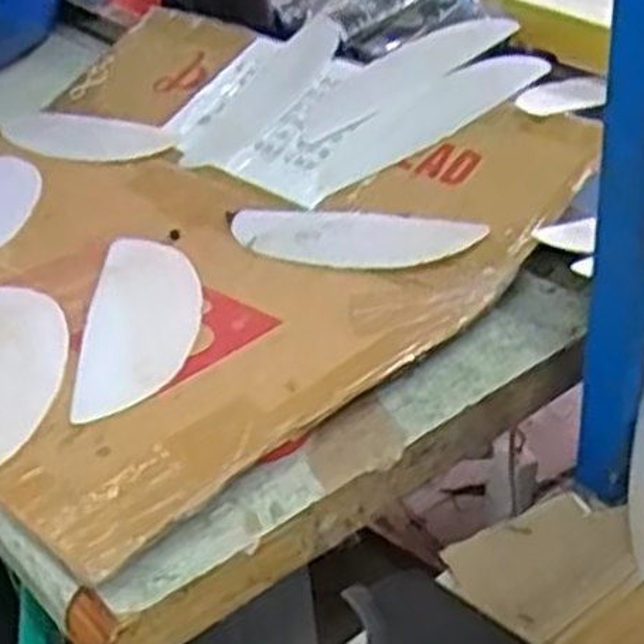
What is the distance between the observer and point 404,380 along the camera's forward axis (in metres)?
0.63

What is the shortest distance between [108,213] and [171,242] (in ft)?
0.24

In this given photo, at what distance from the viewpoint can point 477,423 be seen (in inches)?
24.75

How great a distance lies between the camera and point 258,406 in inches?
23.44

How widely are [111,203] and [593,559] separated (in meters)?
0.46

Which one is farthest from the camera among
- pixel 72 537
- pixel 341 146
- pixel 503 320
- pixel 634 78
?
pixel 341 146

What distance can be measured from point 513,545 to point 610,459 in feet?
0.27

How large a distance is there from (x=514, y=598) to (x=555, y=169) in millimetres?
327

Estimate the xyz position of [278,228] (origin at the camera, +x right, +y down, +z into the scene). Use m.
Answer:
(-0.032, -0.067, 0.768)

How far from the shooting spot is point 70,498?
21.82 inches

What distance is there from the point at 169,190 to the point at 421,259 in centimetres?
24.1

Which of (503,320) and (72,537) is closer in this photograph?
(72,537)

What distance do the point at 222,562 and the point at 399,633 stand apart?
0.15 m

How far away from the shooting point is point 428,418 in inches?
23.86

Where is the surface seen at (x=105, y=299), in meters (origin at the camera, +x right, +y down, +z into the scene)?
(-0.146, -0.015, 0.719)

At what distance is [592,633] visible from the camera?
535 mm

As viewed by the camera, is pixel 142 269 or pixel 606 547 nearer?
pixel 606 547

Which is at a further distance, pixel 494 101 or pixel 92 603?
pixel 494 101

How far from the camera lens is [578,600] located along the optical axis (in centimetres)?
55.2

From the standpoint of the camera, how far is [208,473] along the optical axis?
55.2 cm

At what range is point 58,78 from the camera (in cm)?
109.0

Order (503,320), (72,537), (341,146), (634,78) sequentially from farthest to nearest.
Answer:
(341,146) → (503,320) → (72,537) → (634,78)

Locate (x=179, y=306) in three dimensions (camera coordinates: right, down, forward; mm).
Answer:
(-93, -10, 694)
